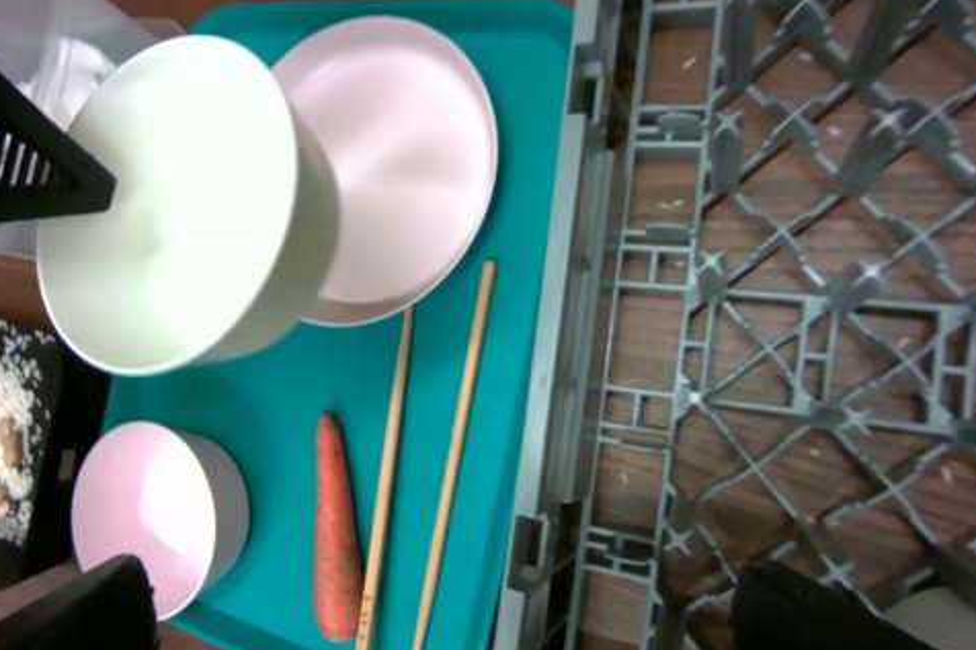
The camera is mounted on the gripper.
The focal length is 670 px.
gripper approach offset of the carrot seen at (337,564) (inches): 8.6
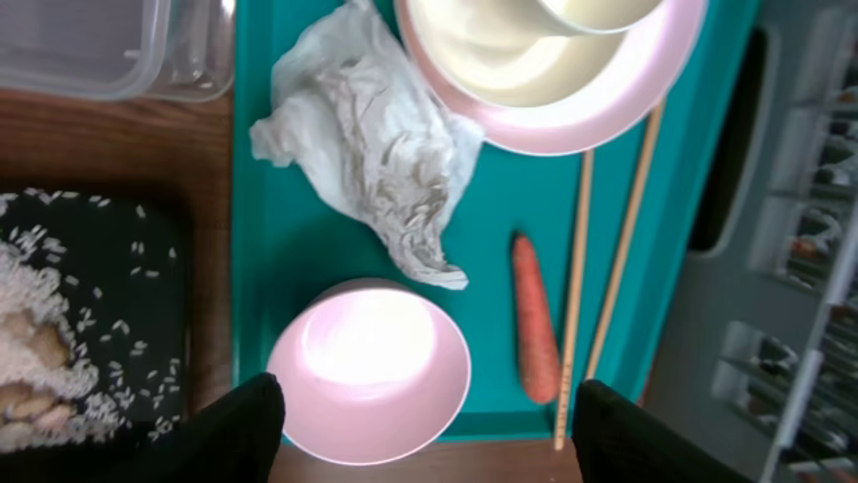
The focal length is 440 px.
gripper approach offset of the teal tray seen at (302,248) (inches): 6.7
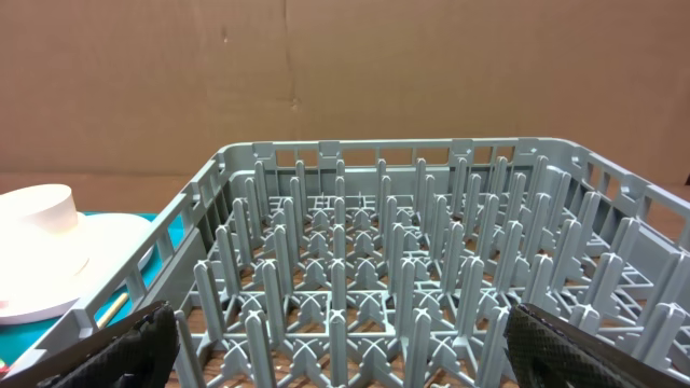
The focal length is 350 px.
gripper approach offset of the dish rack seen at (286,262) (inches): 8.0
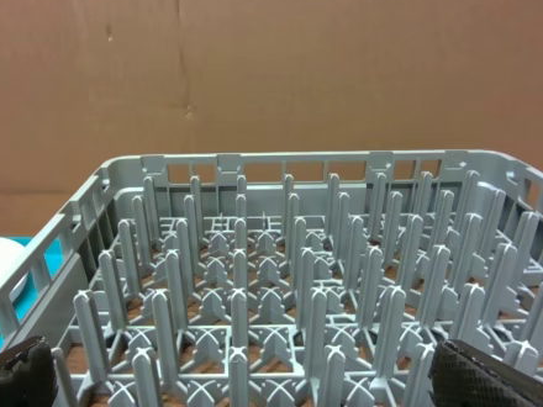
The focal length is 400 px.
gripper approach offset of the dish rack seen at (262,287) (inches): 9.1
